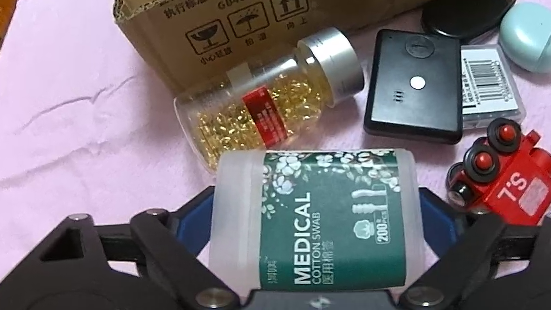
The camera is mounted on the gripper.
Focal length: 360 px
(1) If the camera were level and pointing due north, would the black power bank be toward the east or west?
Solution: East
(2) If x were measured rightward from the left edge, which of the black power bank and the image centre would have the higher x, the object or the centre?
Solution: The object
